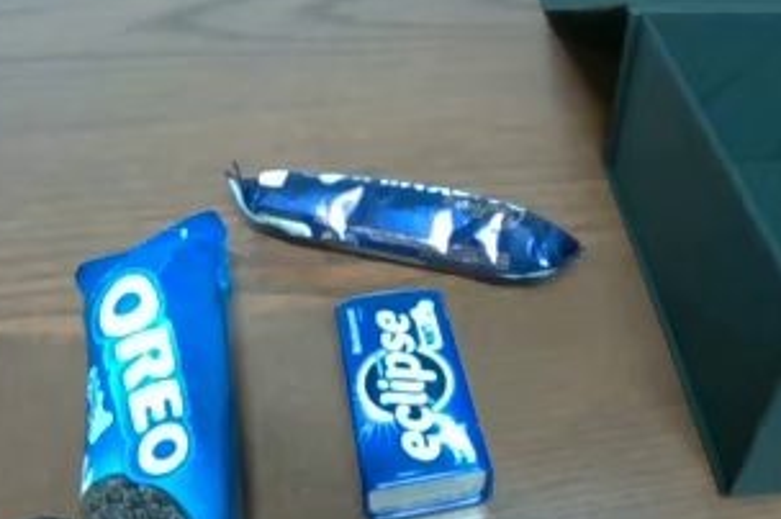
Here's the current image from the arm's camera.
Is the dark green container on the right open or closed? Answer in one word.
Open
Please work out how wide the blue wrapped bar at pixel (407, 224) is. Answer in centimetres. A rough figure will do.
3 centimeters.
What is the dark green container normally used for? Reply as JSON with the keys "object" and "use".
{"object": "dark green container", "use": "holding and storing things"}
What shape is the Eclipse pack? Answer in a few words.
A rectangular block
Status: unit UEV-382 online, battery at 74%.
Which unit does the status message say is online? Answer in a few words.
Unit UEV-382
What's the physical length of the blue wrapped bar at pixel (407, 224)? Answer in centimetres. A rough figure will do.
14 centimeters.
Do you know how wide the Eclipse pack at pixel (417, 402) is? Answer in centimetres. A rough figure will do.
4 centimeters.
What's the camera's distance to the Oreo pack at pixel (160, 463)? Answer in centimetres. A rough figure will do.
22 centimeters.
